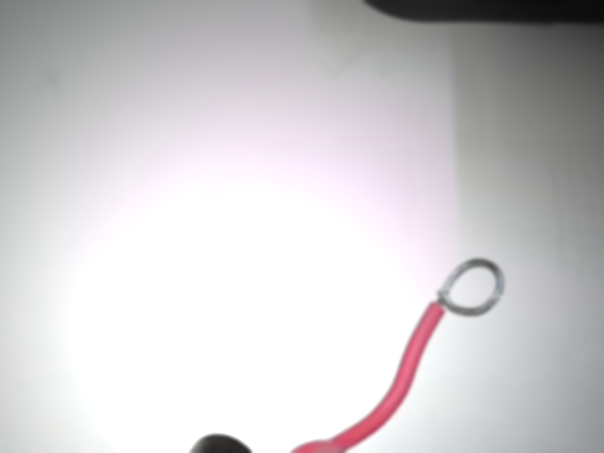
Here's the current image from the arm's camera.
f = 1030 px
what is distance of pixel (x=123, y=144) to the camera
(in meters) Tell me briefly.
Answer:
Around 0.340 metres.
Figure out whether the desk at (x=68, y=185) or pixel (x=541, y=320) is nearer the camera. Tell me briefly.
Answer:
Pixel (x=541, y=320), I think.
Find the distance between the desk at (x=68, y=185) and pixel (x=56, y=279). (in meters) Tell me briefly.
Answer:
Close to 0.036 metres.
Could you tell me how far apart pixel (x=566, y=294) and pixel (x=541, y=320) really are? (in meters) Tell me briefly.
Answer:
roughly 0.011 metres
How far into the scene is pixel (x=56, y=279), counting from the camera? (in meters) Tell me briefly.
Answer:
0.316 metres, roughly.
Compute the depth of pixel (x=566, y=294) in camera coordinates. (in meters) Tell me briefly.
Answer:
Estimated at 0.285 metres.
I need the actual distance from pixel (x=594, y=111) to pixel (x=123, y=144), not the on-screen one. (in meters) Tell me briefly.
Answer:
The distance is about 0.157 metres.
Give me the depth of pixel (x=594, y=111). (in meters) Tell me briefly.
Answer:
0.317 metres or so.
